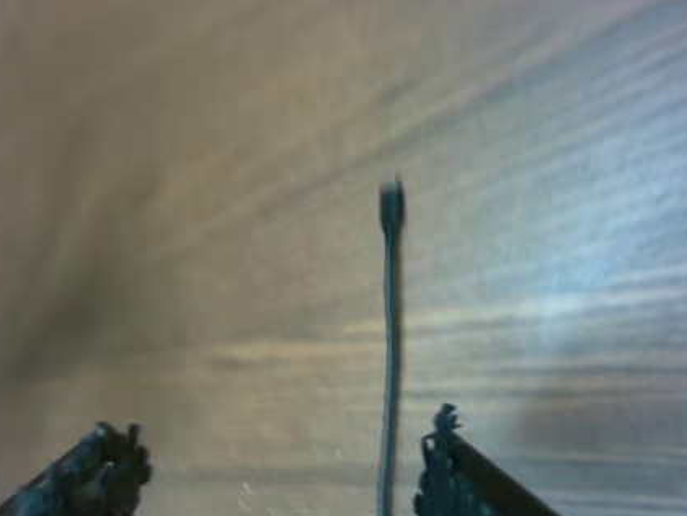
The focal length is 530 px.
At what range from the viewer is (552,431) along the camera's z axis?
24.1 cm

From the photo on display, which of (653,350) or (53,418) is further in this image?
(53,418)

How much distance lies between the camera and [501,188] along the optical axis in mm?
261

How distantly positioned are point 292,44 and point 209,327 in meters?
0.182

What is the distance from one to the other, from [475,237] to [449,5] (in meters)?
0.123

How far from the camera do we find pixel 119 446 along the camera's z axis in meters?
0.081

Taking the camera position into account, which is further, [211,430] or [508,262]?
[211,430]

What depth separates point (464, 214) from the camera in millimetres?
267

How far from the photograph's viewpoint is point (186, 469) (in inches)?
12.82

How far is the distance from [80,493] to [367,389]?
0.729ft

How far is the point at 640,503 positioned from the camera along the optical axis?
0.225 m

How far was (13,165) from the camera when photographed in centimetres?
44.4

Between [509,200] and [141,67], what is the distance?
0.284 meters

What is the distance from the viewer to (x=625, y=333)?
0.766 feet

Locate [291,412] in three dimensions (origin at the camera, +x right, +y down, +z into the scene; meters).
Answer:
(-0.030, 0.087, 0.298)

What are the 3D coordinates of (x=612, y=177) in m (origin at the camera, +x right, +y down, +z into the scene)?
(0.115, -0.035, 0.242)

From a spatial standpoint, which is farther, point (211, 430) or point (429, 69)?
point (211, 430)

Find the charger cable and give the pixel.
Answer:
(389,348)
